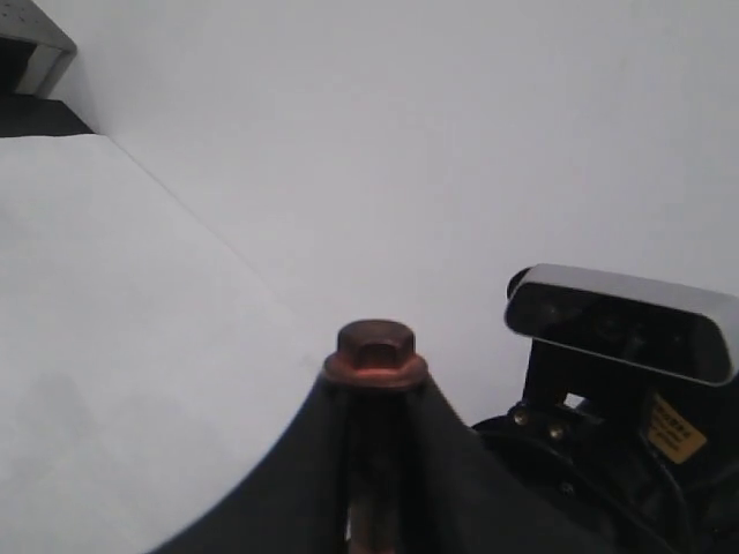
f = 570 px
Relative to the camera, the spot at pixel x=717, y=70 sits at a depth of 476 millimetres.
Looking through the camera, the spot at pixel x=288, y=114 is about 625 millimetres away.
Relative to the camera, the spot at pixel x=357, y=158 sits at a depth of 608 millimetres.
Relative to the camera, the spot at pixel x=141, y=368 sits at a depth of 483 millimetres.
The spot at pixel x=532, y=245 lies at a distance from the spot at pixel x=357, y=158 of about 203 millimetres.
